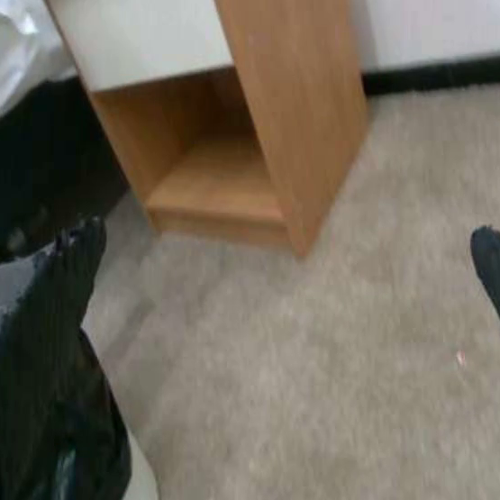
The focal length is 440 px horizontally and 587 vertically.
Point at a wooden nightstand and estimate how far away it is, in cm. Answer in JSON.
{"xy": [202, 19], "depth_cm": 59.8}
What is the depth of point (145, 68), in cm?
71.5
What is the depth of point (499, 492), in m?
0.433
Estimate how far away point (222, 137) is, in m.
1.011
